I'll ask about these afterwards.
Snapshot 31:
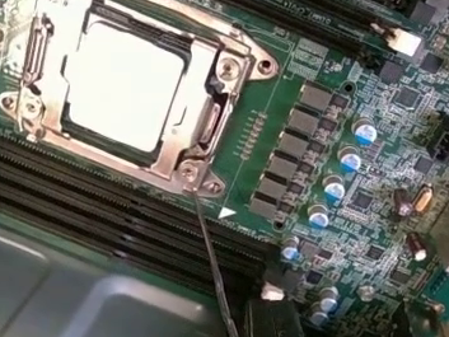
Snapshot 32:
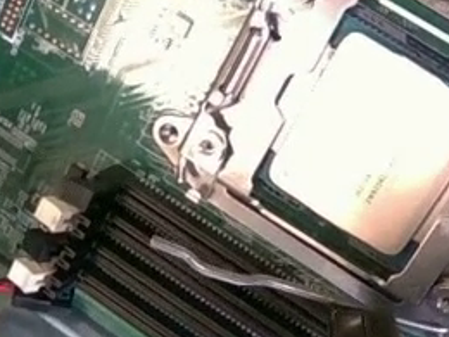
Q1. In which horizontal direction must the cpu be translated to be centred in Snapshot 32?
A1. Left.

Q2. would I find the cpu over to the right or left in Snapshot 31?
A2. Left.

